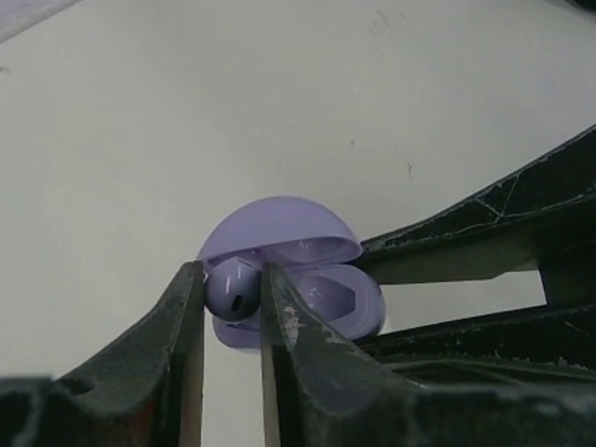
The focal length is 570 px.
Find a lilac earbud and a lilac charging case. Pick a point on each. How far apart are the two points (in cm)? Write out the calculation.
Lilac earbud: at (235, 282), depth ≈ 14.6 cm
Lilac charging case: at (292, 232), depth ≈ 14.8 cm
Gap in the image plane ≈ 2.0 cm
Depth gap = 14.8 - 14.6 = 0.2 cm
Straight-line distance = √(gap in the image plane² + depth gap²) = √(2.0² + 0.2²) = 2.0 cm
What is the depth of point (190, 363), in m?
0.089
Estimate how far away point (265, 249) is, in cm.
15.0
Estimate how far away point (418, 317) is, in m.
0.448
